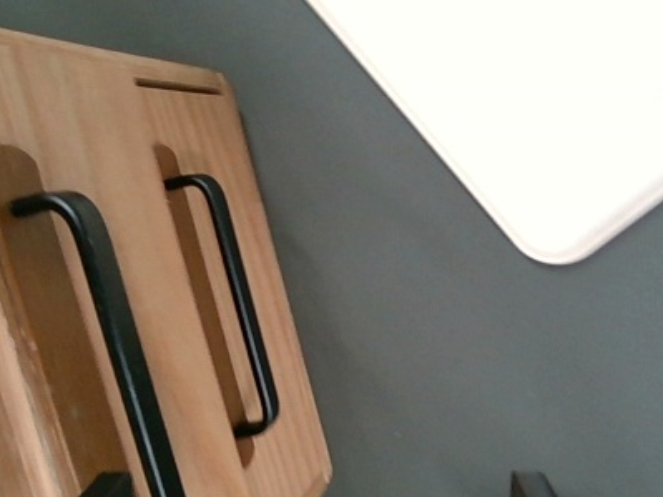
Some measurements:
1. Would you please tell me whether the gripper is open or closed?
The gripper appears to be open, as its two dark fingertips are far apart at the bottom edge.
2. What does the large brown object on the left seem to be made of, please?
It seems to be made of wood.
3. Based on this photo, what's the distance between the cream tray at pixel 565,30 and the point at 2,100, in mm? Number only.
345
4. Is distance camera to the point at 2,100 smaller than 150 millimetres?
no
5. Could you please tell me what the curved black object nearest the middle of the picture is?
A black handle
6. Are the camera and the cream tray at pixel 565,30 separated by more than 800 millimetres?
no
7. What's the distance to the point at 577,122 from the camera position, in mm? Number only.
435
